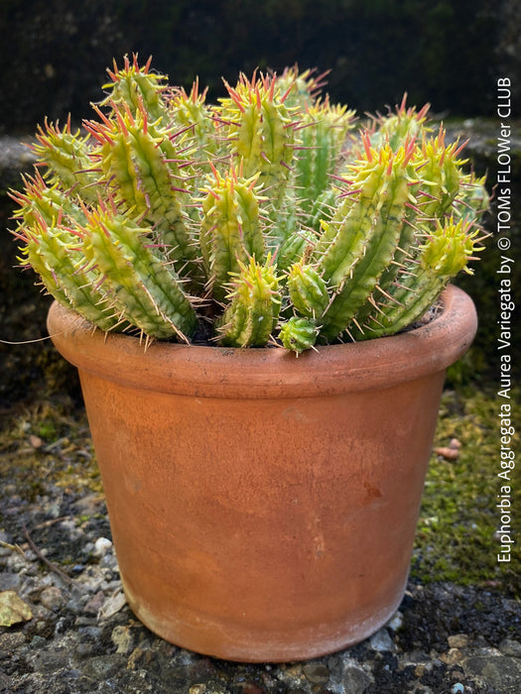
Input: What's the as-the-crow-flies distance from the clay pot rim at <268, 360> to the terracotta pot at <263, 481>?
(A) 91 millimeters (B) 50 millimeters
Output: (B)
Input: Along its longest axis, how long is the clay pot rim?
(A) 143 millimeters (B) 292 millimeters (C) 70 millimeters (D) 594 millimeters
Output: (A)
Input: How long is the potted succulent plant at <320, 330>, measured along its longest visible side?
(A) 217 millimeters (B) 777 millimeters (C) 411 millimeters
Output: (A)
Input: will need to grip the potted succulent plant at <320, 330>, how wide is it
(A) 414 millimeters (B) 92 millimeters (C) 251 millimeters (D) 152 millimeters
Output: (D)
